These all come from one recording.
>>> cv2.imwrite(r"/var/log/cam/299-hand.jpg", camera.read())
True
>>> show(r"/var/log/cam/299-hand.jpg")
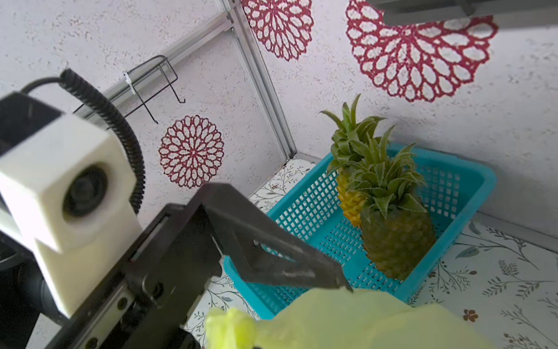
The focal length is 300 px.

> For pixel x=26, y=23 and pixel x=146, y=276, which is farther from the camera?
pixel x=26, y=23
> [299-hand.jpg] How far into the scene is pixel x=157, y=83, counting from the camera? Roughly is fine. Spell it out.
twenty-four inches
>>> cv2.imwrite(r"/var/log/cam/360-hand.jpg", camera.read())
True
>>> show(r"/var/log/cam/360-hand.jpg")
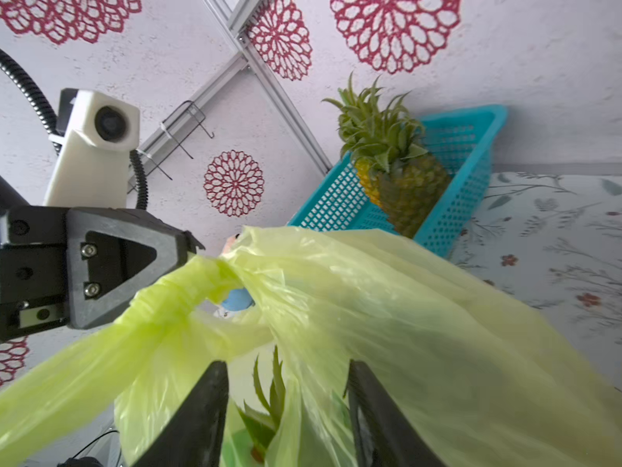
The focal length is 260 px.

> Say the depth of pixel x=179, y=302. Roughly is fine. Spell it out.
four inches
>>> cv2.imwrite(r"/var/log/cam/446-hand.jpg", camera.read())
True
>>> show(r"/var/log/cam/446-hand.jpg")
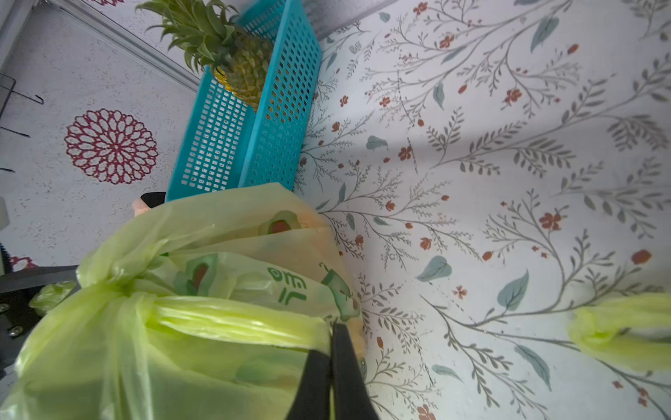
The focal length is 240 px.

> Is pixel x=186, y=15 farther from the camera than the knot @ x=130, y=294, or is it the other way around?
pixel x=186, y=15
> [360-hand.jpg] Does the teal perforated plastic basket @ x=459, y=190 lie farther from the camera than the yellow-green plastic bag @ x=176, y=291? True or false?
true
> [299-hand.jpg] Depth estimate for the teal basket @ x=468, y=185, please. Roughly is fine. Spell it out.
eighteen inches
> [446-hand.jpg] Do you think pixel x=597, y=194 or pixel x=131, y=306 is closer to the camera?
pixel x=131, y=306
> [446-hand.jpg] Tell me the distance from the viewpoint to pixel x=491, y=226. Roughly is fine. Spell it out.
eight inches
